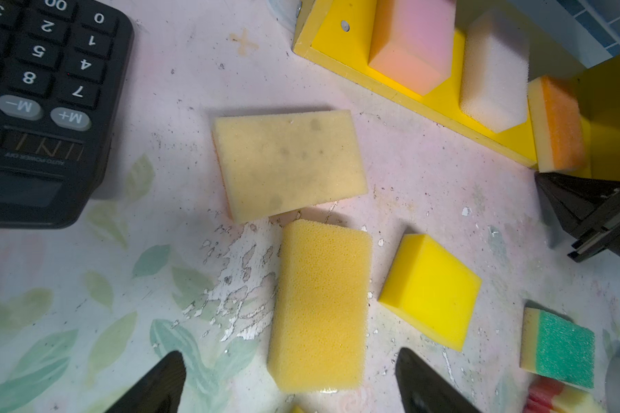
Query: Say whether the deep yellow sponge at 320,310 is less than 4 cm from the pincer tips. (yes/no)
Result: No
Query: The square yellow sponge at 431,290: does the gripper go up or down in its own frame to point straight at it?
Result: In gripper coordinates, the vertical direction toward the square yellow sponge at 431,290 is down.
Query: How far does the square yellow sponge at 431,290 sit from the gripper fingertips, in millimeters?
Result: About 173 mm straight-line.
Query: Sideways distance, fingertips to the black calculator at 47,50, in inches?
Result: Roughly 5.2 in left for the black calculator at 47,50.
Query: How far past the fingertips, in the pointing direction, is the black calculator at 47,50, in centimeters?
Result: About 9.9 cm.
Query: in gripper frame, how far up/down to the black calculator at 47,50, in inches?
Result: The up/down move of the end effector in its own frame that lines it up with the black calculator at 47,50 is 4.4 in up.
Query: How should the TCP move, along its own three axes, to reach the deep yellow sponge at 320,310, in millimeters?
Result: Using the gripper's own axes, the move from the fingertips to the deep yellow sponge at 320,310 is 26 mm right, 40 mm down and 64 mm forward.
